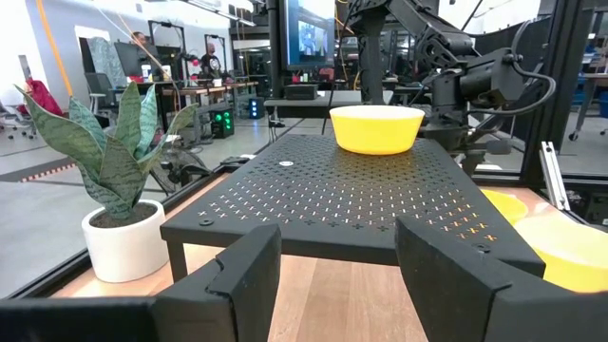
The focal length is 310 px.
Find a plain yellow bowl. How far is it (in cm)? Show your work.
Pixel: (374, 128)
Endpoints: (334, 130), (418, 130)
Size in the image = 418 - 334 = 84 px
Actual size: about 10.7 cm
Depth = focal length * actual size / size in the image = 310 * 10.7 / 84 = 39.5 cm
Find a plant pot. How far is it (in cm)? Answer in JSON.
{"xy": [127, 248], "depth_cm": 37.1}
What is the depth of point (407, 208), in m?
0.221
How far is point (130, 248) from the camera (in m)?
0.373
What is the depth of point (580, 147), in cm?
324.7
